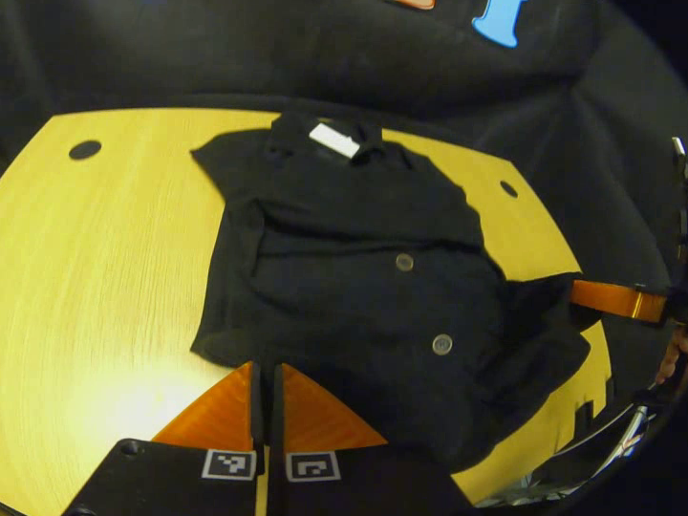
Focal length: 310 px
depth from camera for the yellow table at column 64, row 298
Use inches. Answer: around 7 inches
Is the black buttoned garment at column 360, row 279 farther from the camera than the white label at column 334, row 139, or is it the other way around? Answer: the white label
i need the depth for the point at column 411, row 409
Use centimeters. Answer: around 24 centimeters
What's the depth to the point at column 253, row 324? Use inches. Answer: around 9 inches
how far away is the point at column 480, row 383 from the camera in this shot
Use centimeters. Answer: around 27 centimeters
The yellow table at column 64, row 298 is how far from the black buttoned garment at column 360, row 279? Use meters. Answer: around 0.29 meters
